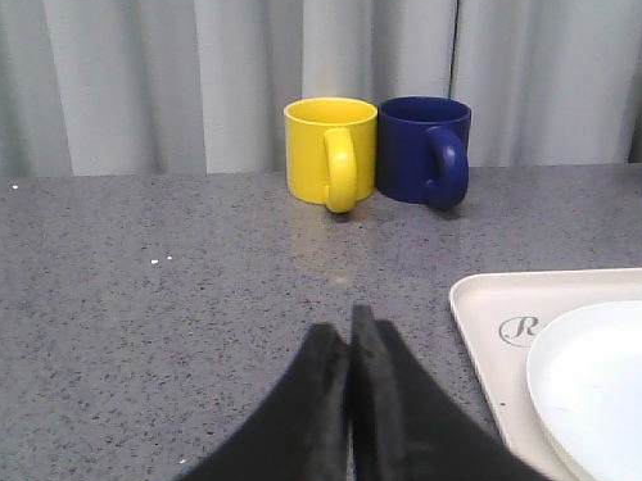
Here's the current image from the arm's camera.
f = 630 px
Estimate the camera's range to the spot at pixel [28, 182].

approximately 0.660 m

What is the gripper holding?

Nothing

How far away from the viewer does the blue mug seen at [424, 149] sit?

approximately 0.569 m

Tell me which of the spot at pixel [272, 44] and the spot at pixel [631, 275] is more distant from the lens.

the spot at pixel [272, 44]

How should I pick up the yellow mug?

Grip it by its handle, which faces the camera, and lift it gently without knocking the mug beside it.

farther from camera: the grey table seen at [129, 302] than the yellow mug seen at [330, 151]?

no

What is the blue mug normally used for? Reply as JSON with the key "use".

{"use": "drinking hot drinks"}

